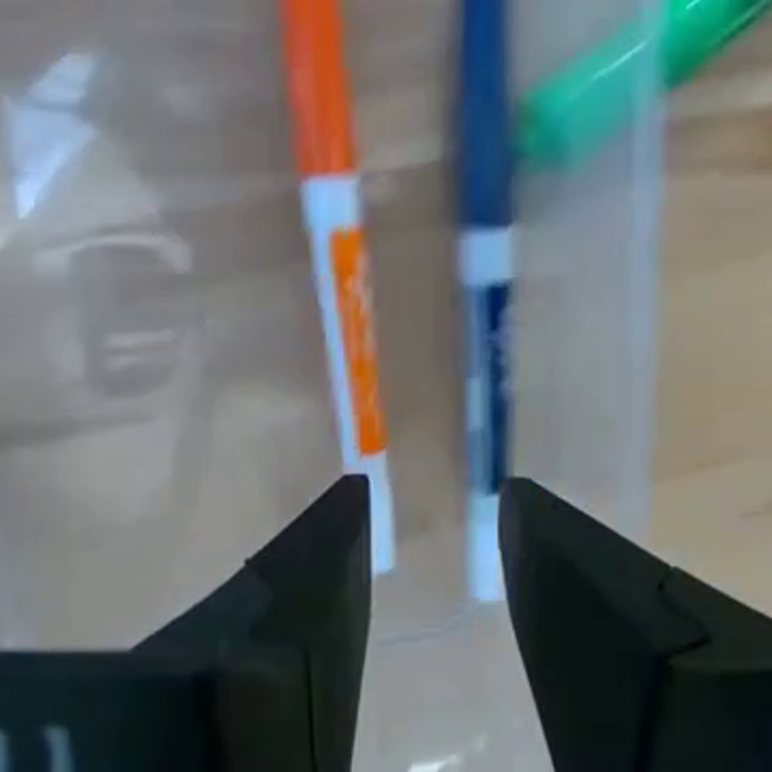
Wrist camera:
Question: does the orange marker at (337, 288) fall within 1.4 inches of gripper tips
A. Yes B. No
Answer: B.

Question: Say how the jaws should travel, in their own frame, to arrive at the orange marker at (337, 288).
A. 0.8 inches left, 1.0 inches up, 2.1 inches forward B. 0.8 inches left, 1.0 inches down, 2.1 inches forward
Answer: A.

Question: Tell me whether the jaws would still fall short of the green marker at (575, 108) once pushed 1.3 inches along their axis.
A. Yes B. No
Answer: A.

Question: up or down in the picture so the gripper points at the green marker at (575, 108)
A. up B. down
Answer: A.

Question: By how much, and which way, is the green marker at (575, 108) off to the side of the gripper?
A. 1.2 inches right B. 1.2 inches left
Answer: A.

